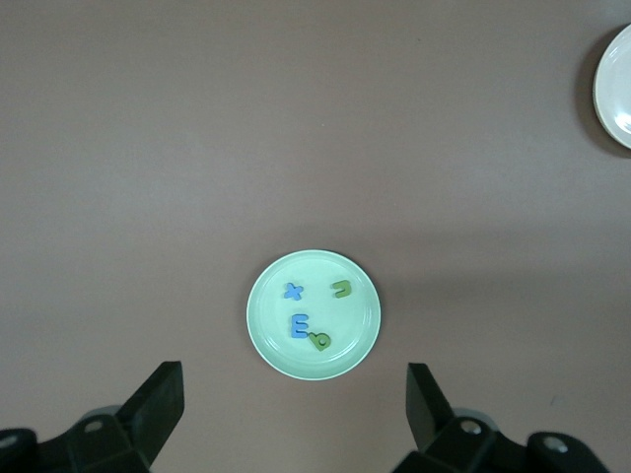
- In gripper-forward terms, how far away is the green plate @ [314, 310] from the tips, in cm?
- The green plate @ [314, 310]: 42.2 centimeters.
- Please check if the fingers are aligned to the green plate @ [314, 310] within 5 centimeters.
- no
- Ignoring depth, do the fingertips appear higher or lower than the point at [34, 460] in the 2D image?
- In the 2D image, the fingertips appear higher than the point at [34, 460].
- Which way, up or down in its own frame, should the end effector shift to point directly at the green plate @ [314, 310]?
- Shift down.
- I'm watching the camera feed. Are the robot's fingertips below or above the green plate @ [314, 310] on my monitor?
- The robot's fingertips appear below the green plate @ [314, 310] in the image.
